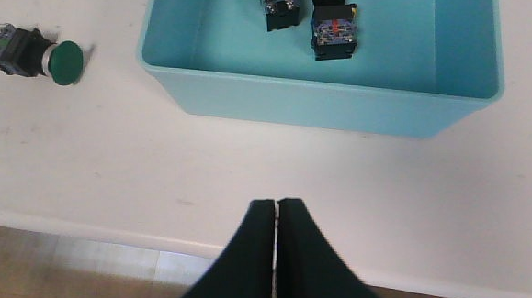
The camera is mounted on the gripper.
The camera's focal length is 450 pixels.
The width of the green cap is 2.9 centimeters.
